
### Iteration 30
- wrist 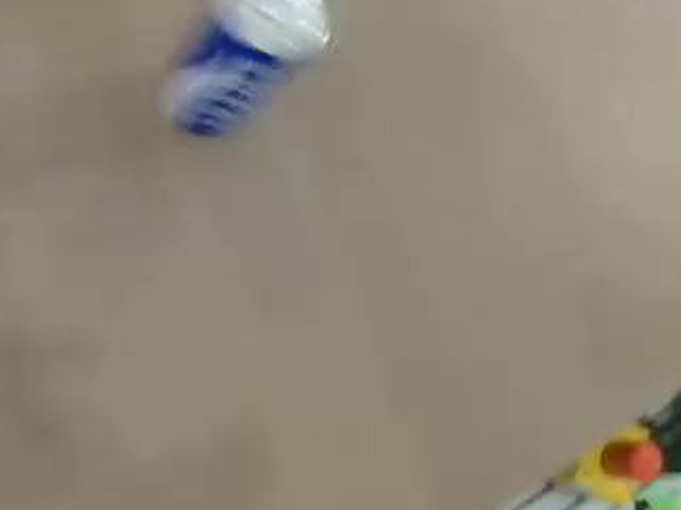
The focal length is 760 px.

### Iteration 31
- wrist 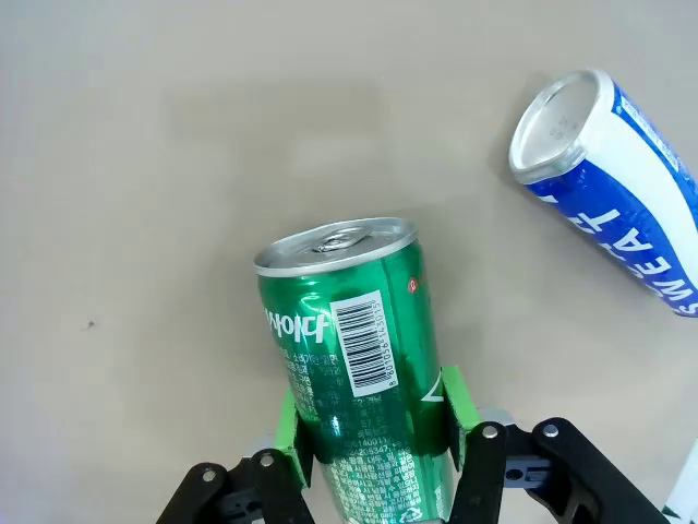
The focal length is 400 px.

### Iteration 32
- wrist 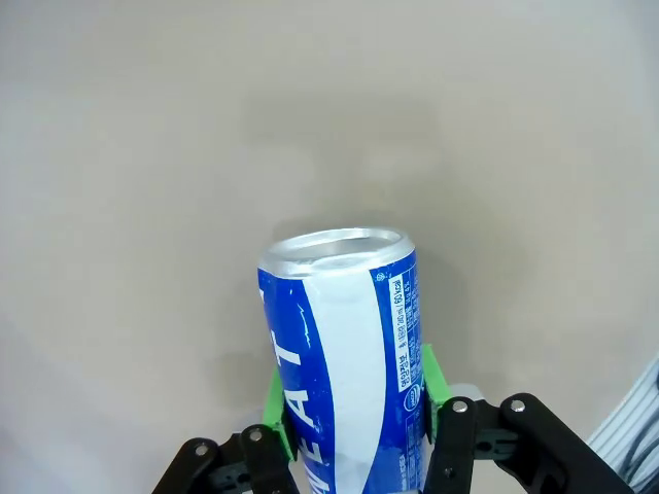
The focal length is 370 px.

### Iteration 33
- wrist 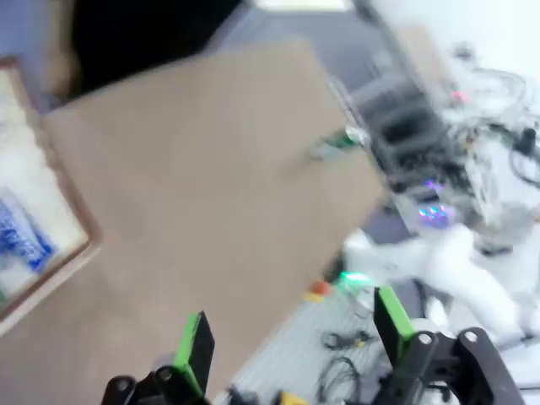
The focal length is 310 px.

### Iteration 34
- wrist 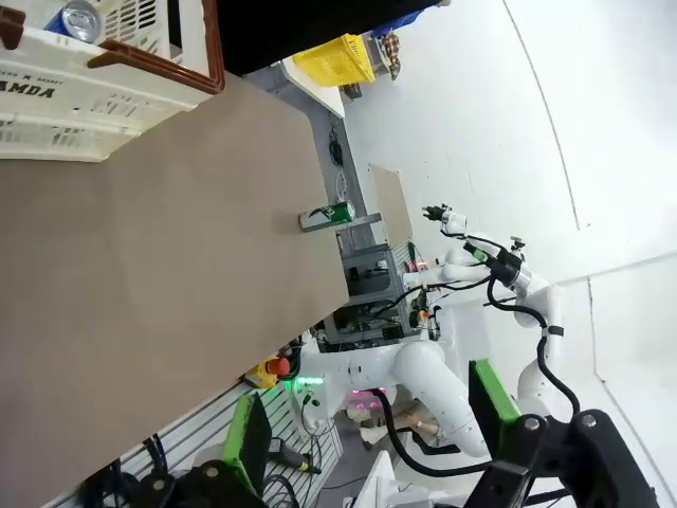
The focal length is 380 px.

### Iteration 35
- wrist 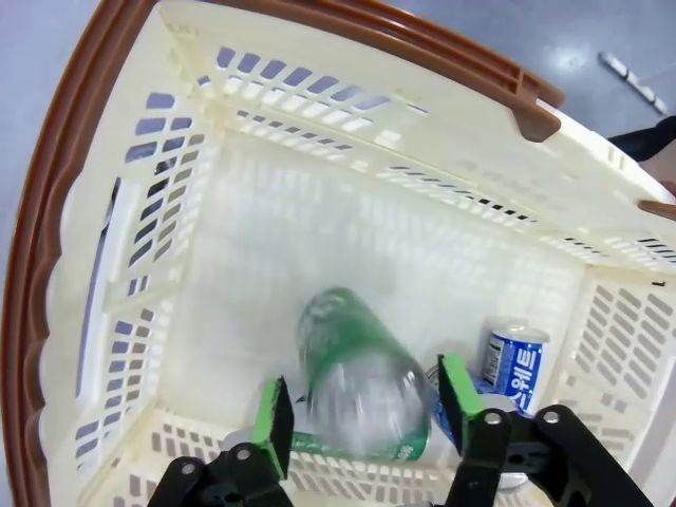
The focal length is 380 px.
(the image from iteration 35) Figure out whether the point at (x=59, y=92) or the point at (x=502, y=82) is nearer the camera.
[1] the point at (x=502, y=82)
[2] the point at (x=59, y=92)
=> 2
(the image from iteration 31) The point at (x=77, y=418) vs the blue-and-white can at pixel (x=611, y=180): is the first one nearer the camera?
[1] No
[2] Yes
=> 1
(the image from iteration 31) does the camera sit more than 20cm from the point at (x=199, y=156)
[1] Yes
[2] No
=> 2
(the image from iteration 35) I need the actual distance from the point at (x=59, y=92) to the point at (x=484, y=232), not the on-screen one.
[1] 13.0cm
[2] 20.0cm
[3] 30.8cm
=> 3
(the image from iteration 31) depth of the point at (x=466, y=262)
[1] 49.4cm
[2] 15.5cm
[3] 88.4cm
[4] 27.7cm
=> 2
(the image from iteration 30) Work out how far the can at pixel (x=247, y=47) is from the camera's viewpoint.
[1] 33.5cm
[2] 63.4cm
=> 1
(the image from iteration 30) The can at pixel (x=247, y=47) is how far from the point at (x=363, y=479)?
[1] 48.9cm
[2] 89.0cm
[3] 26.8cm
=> 3
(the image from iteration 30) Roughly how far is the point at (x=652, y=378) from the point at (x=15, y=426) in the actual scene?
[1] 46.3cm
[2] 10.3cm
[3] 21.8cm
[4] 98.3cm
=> 1
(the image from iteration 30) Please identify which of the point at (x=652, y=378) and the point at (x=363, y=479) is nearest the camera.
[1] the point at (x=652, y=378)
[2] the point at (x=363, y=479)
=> 2
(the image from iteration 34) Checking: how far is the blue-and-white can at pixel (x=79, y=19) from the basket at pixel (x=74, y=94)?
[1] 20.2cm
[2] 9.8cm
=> 2
